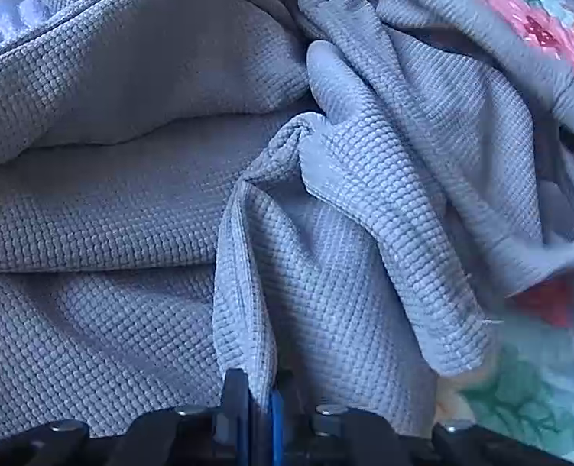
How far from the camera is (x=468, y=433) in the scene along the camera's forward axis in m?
0.091

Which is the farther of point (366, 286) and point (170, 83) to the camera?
point (170, 83)

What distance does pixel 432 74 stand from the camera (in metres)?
0.232

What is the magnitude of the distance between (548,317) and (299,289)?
6.02 inches

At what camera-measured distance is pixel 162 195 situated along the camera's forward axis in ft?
0.621

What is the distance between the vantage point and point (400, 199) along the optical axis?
171 millimetres

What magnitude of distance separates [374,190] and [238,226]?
4.3 cm

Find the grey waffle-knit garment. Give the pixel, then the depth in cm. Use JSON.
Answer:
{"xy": [19, 207], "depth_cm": 16.1}

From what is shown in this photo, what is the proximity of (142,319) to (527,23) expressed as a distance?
0.509 meters

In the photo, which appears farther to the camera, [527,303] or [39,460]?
[527,303]

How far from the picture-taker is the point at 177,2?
0.197 meters

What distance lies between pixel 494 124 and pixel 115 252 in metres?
0.157

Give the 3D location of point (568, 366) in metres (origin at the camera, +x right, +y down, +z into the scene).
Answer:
(0.130, 0.060, 0.235)

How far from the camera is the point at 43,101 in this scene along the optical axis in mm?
159

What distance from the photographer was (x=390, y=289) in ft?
0.559

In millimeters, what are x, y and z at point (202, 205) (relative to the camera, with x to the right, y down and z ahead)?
(-28, -9, 191)

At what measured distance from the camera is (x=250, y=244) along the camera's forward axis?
0.164 meters

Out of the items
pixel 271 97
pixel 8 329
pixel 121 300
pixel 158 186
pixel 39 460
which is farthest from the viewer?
pixel 271 97
